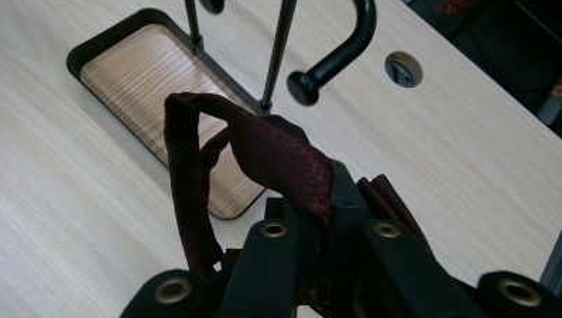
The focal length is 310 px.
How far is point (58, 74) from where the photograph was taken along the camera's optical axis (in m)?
0.284

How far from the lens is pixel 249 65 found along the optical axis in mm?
325

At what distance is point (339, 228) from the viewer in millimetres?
78

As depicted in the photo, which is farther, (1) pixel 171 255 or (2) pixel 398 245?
(1) pixel 171 255

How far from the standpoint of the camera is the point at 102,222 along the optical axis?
25.3 cm

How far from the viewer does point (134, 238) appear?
9.99 inches

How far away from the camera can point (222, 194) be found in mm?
273

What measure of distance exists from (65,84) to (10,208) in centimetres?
11.6

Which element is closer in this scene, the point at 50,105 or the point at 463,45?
the point at 50,105

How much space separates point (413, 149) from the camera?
0.333m

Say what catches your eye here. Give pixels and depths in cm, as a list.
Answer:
- dark red strap (283, 153): 9.3 cm

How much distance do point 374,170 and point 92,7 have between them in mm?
330

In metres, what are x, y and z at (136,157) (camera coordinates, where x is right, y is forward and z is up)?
(-0.129, 0.274, 0.001)

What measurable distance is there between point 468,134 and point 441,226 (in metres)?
0.120

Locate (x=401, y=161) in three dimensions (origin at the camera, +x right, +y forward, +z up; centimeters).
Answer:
(12.9, 32.5, -0.3)

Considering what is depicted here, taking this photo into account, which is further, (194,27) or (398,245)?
(194,27)

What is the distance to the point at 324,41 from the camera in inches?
14.04

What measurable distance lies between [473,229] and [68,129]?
40.4cm
